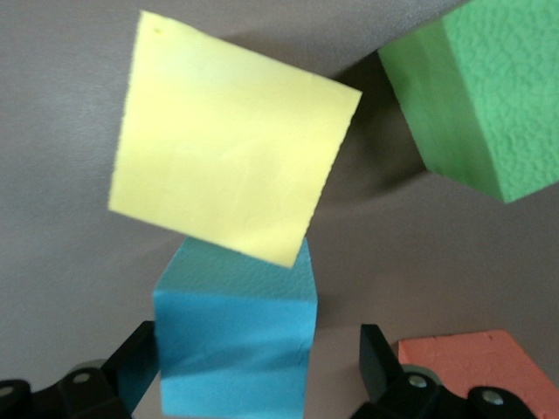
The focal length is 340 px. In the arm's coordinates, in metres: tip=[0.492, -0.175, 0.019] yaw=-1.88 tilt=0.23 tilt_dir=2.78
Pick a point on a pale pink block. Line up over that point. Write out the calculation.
Pale pink block: pixel (466, 361)
Where the gripper would land: (261, 341)
Offset right in the image ≈ 0.108 m
Offset up in the image ≈ -0.021 m
Image right, in the arm's axes = (cos(yaw), sin(yaw)) = (cos(-1.88), sin(-1.88)) = (-0.304, -0.953)
Image up, in the arm's axes = (-sin(yaw), cos(yaw)) = (0.953, -0.304)
Move = offset right · image right + offset up · image up = 0.108 · (-0.304, -0.953) + (-0.021) · (0.953, -0.304) = (-0.053, -0.097) m
New position = tip + move = (0.492, -0.175) + (-0.053, -0.097) = (0.439, -0.272) m
Length of the move = √((-0.053)² + (-0.097)²) = 0.111 m
Already lined up (within 0.02 m)? 0.111 ≥ 0.02, so no
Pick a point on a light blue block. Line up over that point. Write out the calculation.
Light blue block: pixel (236, 314)
Where the gripper would land: (261, 341)
Offset right in the image ≈ -0.005 m
Offset up in the image ≈ 0.039 m
Image right, in the arm's axes = (cos(yaw), sin(yaw)) = (cos(-1.88), sin(-1.88)) = (-0.304, -0.953)
Image up, in the arm's axes = (-sin(yaw), cos(yaw)) = (0.953, -0.304)
Move = offset right · image right + offset up · image up = -0.005 · (-0.304, -0.953) + 0.039 · (0.953, -0.304) = (0.039, -0.007) m
New position = tip + move = (0.492, -0.175) + (0.039, -0.007) = (0.531, -0.182) m
Length of the move = √(0.039² + (-0.007)²) = 0.040 m
Already lined up (within 0.02 m)? 0.040 ≥ 0.02, so no
